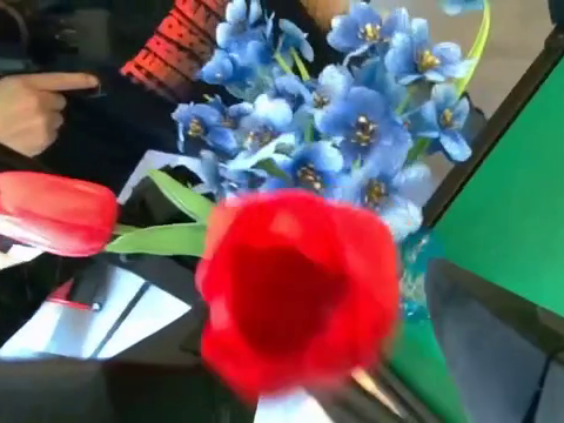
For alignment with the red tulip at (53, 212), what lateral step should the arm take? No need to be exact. 12 centimeters left.
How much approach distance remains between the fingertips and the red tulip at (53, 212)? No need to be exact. 5 centimeters.
